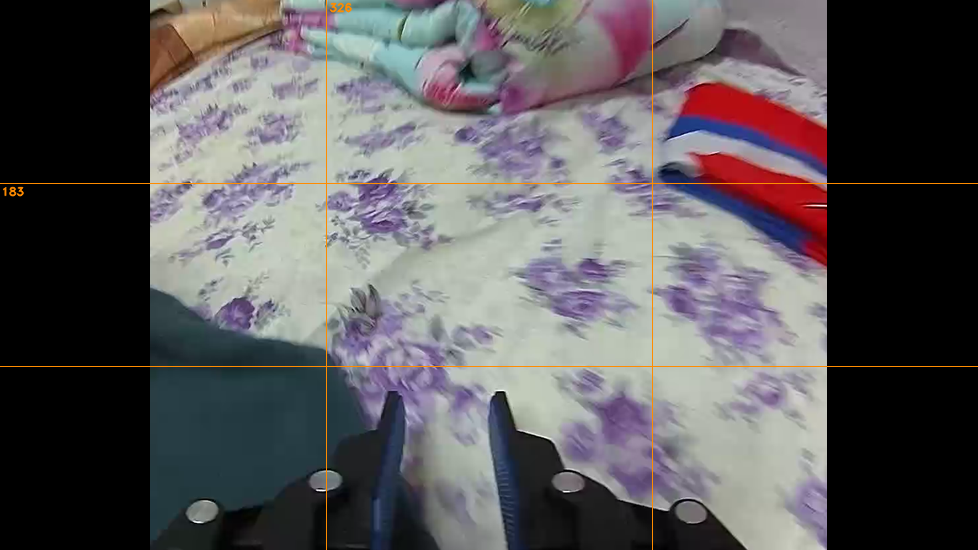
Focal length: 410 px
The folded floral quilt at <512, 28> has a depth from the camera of 23.0 centimetres.
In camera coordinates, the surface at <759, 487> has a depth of 11.9 centimetres.
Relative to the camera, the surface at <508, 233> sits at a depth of 20.7 centimetres.
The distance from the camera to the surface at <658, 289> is 18.8 centimetres.
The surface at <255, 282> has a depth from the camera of 16.1 centimetres.
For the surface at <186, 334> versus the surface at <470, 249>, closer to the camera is the surface at <186, 334>.
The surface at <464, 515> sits 11.5 centimetres from the camera.
